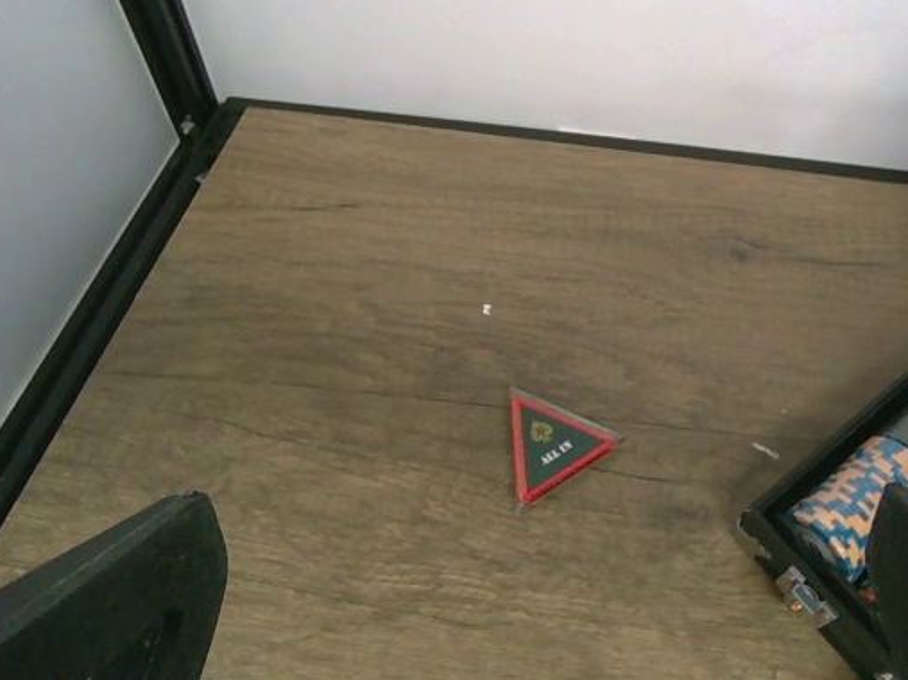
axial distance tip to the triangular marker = 235 millimeters
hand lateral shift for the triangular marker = 7 millimeters to the right
